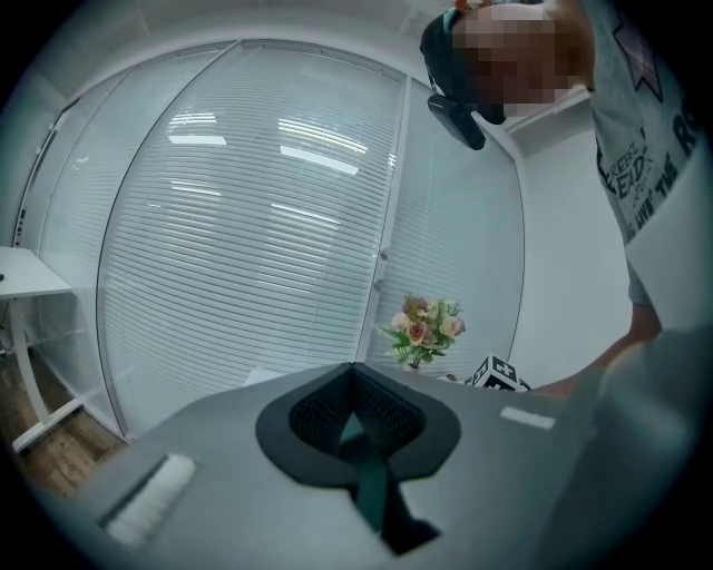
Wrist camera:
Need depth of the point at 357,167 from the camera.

Measured from the camera, the point at 357,167 is 21.3 inches away.

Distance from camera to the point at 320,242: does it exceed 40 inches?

No.

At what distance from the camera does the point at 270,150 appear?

Relative to the camera, the point at 270,150 sits at a depth of 17.8 inches.

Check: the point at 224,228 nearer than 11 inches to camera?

No.

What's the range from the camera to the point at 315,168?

The distance from the camera to the point at 315,168 is 19.7 inches.

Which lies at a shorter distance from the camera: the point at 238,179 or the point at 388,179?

Checking the point at 238,179 against the point at 388,179, the one with less depth is the point at 238,179.

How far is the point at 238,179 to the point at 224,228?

Straight-line distance, the point at 238,179 to the point at 224,228: 6.7 inches.

